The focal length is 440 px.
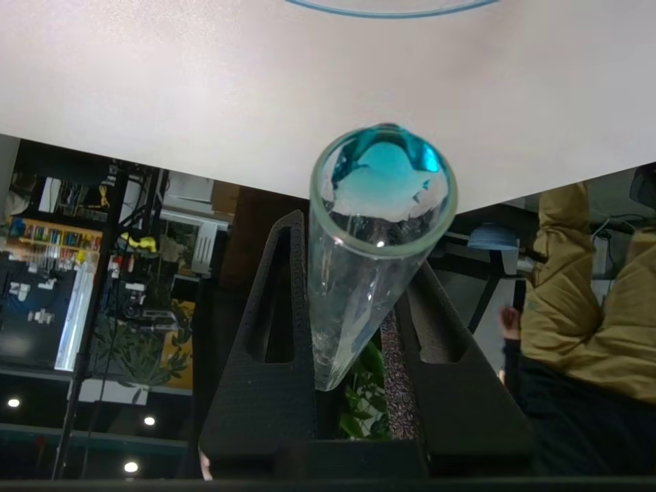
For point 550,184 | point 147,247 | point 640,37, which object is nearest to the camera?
point 640,37

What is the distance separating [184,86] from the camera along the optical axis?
0.807ft

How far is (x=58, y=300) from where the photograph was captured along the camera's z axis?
3069 mm

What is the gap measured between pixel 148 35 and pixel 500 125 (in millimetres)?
178

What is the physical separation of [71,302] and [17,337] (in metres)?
0.480

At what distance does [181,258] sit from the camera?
2.885 m

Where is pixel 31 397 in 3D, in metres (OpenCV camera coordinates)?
(-2.262, 1.156, 3.217)

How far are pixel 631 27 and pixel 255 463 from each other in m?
0.171

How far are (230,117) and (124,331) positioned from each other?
2.897 meters

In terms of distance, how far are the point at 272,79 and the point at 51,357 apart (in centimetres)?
369.7

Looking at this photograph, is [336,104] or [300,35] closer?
[300,35]

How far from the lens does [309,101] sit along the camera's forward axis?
240 mm

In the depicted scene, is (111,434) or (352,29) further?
(111,434)

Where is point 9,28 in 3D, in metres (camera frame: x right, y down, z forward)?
(-0.160, -0.110, 0.210)

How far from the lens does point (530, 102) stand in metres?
0.202

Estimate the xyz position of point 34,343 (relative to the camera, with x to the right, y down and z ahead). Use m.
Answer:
(-2.165, 0.718, 3.110)

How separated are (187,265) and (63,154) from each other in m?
1.341

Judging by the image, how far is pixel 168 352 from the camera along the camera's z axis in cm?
294.2

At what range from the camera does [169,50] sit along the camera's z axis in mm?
208

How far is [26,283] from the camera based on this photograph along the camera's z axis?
2.993 m

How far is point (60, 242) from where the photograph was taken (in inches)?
81.11

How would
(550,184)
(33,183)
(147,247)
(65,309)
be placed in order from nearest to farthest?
(550,184) < (33,183) < (147,247) < (65,309)

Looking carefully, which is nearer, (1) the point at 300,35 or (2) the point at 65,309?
(1) the point at 300,35
